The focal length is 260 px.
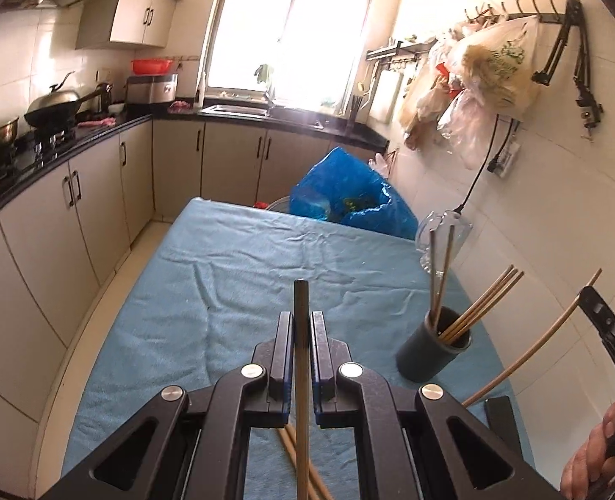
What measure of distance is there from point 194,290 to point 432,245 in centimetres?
35.3

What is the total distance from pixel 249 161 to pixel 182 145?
43.3 centimetres

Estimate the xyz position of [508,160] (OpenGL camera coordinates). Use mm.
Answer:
(573, 255, -542)

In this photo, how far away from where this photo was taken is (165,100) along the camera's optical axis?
1.195 m

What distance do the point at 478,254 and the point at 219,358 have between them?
0.742m

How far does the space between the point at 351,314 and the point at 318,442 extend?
0.750 feet

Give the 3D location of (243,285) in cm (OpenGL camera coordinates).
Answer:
(-10.7, -5.9, -42.5)

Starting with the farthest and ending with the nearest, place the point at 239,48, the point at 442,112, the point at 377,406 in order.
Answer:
the point at 239,48
the point at 442,112
the point at 377,406

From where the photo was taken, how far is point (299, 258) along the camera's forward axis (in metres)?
0.521

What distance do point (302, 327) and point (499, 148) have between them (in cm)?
81.1

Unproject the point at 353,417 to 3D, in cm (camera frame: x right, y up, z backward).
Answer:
(1.5, -5.3, -6.9)

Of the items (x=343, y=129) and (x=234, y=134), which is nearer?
(x=234, y=134)

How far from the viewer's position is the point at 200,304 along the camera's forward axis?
36.8 cm

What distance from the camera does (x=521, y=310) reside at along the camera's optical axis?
471 mm

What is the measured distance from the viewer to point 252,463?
0.681 ft

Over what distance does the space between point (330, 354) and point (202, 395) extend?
4.9cm

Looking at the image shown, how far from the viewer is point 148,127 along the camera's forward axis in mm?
1208

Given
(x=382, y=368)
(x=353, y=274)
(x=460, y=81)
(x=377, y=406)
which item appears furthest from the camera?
(x=460, y=81)

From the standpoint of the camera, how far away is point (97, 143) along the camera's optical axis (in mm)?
782

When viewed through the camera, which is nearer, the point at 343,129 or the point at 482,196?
the point at 482,196

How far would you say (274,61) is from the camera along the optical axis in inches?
62.98

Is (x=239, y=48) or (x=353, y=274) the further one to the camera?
(x=239, y=48)

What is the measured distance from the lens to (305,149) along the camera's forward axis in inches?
56.76
